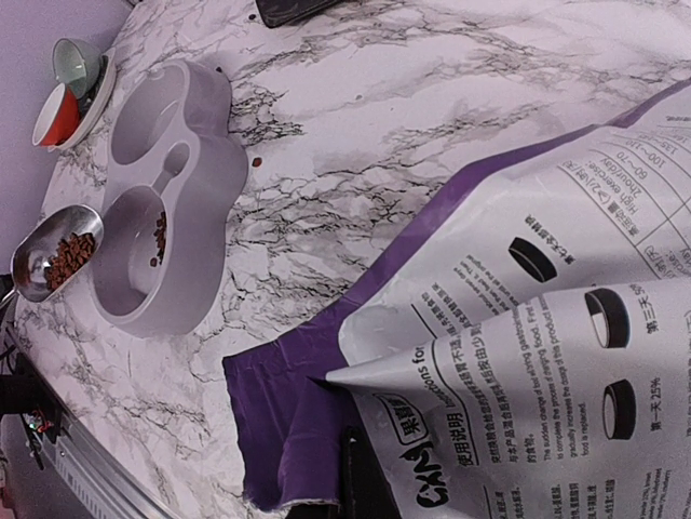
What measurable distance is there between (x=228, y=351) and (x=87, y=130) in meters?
0.47

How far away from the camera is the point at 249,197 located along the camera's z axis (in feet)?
1.04

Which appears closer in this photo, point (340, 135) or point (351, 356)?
point (351, 356)

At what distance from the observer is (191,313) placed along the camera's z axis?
30.1cm

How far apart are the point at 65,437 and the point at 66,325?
0.16 meters

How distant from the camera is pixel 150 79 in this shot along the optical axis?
0.36 meters

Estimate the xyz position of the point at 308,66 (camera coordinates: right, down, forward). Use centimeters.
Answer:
(-2.7, -18.2, 32.5)

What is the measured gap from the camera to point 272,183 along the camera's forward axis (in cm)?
31.0

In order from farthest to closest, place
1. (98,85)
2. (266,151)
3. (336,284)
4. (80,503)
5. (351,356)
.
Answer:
(98,85), (80,503), (266,151), (336,284), (351,356)

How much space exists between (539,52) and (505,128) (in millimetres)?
82

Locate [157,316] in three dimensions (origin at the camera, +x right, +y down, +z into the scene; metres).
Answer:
(-0.150, 0.049, 0.284)

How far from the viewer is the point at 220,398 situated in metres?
0.29

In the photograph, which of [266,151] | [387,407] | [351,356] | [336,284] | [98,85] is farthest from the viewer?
[98,85]

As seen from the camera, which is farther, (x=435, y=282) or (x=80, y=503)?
(x=80, y=503)

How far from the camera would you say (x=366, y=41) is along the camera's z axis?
0.30m

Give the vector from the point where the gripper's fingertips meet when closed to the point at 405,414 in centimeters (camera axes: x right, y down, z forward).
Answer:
(2.0, -0.5, 1.0)

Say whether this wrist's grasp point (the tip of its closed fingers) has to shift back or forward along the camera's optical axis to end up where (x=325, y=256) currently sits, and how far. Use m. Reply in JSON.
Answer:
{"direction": "forward", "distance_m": 0.181}

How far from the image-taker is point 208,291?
0.30 metres

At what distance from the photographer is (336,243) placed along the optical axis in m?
0.27

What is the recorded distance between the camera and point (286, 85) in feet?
1.08

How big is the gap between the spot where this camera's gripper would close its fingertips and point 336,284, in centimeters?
17.6

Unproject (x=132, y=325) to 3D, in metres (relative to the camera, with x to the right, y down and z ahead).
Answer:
(-0.177, 0.060, 0.287)

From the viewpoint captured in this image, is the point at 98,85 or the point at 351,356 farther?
the point at 98,85

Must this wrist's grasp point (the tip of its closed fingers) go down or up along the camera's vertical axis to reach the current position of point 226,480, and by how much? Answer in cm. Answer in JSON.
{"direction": "down", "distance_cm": 13.9}

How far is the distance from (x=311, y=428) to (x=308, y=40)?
0.36 m

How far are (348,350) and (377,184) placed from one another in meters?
0.17

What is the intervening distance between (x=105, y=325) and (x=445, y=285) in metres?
0.41
